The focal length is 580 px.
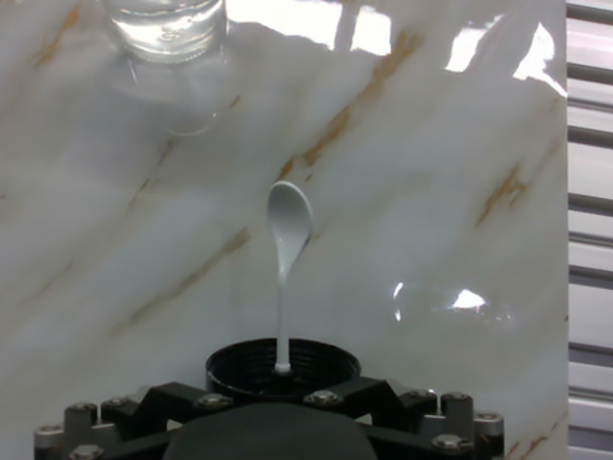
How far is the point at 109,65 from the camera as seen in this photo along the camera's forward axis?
30.6 centimetres

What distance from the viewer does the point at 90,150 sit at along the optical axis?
29.3 cm

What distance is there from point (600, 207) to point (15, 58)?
1.061 feet

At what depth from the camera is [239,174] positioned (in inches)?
11.80

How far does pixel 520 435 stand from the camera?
0.927 ft

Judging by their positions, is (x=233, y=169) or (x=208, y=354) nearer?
(x=208, y=354)

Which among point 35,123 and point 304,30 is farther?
point 304,30

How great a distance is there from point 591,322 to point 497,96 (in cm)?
13.0

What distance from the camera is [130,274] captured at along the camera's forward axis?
28.1 centimetres

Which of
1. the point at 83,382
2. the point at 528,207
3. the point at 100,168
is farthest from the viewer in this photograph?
the point at 528,207

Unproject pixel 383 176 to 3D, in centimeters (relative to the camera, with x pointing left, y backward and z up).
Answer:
(-4.1, -30.8, 2.8)

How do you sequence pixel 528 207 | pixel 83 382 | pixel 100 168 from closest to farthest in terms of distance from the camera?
pixel 83 382, pixel 100 168, pixel 528 207

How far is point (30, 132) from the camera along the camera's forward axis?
292 millimetres

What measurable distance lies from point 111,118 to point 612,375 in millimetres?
286

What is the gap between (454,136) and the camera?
0.32m

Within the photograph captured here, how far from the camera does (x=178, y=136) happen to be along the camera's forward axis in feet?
0.99

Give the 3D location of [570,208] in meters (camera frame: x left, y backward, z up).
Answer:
(-0.141, -0.318, 0.011)

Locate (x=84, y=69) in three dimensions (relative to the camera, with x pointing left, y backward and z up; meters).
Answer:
(0.119, -0.304, 0.086)

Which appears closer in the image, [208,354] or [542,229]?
[208,354]

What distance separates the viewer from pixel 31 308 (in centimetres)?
27.1

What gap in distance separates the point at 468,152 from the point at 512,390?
124 millimetres

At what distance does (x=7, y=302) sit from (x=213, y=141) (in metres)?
0.13

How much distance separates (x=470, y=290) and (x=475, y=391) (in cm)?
4.9
